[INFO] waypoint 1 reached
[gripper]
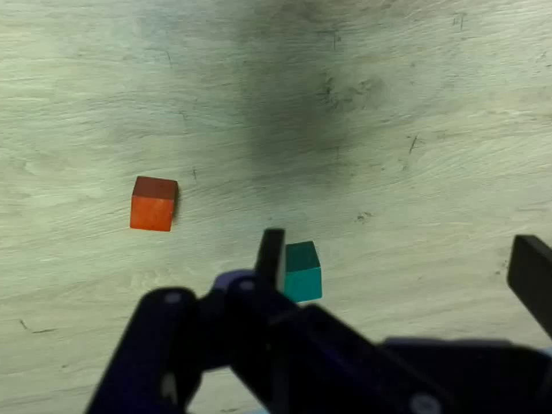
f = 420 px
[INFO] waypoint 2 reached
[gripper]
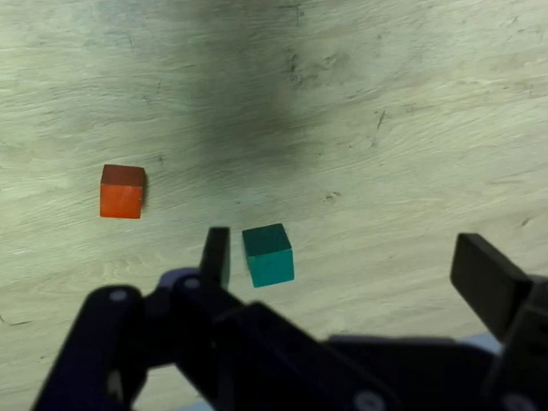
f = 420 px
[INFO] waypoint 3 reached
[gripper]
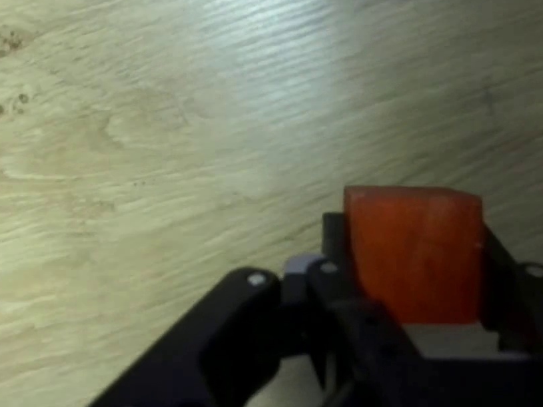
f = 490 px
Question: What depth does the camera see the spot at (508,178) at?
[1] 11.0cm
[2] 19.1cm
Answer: 2

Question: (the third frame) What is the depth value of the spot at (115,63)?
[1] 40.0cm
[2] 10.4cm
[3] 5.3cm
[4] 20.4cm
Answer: 4

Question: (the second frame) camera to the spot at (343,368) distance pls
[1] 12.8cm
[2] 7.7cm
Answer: 2

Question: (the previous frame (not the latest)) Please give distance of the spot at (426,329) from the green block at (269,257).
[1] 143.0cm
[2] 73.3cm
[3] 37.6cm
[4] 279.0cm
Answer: 3

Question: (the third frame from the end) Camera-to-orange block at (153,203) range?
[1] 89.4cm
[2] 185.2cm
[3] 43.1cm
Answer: 3

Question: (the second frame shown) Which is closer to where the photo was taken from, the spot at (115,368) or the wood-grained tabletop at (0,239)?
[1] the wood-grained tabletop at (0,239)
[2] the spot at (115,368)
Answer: 2

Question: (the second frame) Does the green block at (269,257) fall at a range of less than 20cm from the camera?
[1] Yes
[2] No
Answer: 2

